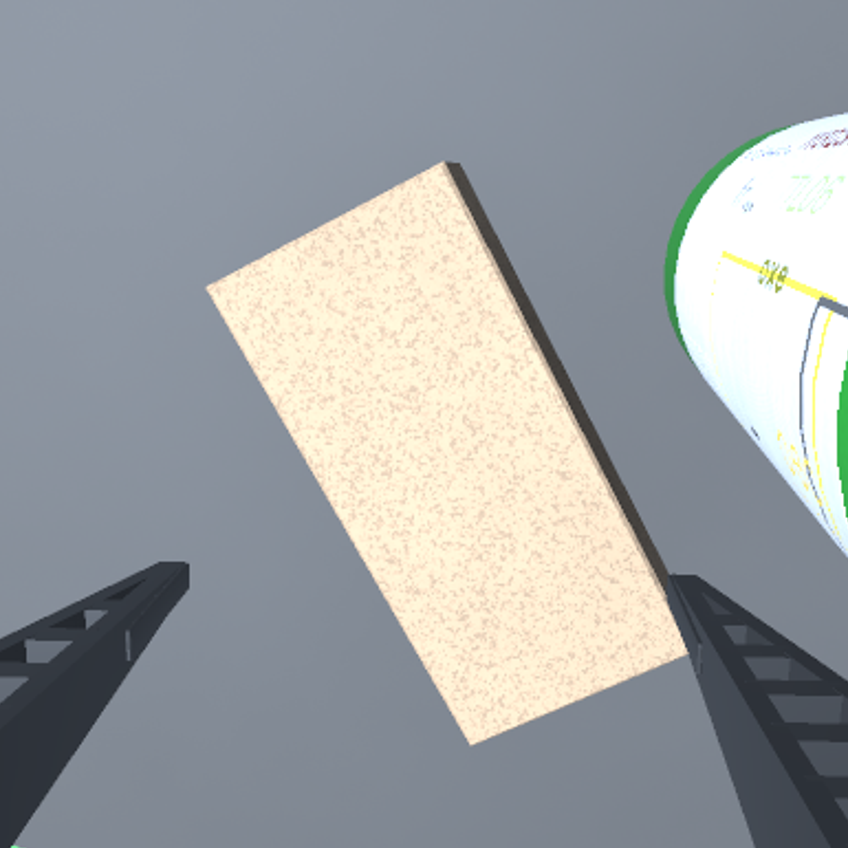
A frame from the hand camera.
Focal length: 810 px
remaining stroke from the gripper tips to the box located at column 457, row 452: 0.9cm
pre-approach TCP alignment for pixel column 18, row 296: left: 9.3cm, then up: 4.5cm
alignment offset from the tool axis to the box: right: 0.5cm, then up: 2.1cm
